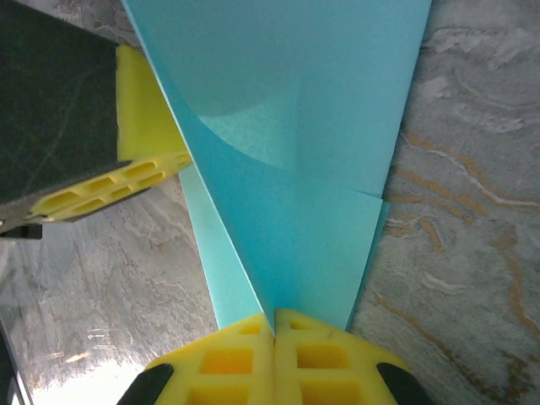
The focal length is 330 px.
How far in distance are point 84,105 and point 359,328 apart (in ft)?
0.310

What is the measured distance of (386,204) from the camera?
0.082 meters

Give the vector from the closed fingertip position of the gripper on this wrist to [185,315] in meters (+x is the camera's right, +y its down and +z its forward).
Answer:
(-0.035, 0.010, 0.038)

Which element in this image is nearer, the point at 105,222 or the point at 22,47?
the point at 22,47

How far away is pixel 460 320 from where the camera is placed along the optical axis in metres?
0.069

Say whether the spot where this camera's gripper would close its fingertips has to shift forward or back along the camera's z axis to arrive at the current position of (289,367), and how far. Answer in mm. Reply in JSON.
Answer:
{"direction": "back", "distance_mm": 31}

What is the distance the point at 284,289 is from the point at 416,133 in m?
0.054

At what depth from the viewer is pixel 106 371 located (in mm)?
171

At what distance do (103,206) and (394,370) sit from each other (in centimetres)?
11.7

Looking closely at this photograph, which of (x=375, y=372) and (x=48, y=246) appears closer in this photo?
(x=375, y=372)

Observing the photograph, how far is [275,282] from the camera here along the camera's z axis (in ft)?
0.314

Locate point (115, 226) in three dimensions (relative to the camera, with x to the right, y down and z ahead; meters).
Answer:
(-0.084, 0.013, 0.178)

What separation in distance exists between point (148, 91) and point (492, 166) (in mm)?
92

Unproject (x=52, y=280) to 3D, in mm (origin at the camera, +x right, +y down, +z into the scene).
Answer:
(-158, 56, 236)

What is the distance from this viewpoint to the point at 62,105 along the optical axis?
88mm

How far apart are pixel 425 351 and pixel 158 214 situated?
119 mm

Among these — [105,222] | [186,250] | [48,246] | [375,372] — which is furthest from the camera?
[48,246]

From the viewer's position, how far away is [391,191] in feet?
0.266

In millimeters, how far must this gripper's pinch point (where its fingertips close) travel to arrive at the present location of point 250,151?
55

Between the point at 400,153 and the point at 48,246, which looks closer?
the point at 400,153

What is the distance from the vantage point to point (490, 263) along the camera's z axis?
67mm

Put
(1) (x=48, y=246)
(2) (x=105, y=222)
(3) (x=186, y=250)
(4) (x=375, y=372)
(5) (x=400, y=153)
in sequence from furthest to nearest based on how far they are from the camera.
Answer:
1. (1) (x=48, y=246)
2. (2) (x=105, y=222)
3. (3) (x=186, y=250)
4. (5) (x=400, y=153)
5. (4) (x=375, y=372)

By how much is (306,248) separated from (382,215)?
0.076 feet

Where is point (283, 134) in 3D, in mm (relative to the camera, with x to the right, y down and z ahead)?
(4, -21, 101)

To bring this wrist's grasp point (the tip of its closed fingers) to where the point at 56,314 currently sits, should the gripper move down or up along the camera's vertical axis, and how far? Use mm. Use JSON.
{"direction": "down", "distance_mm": 42}

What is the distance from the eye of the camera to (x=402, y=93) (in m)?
0.081

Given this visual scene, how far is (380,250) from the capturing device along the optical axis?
0.269ft
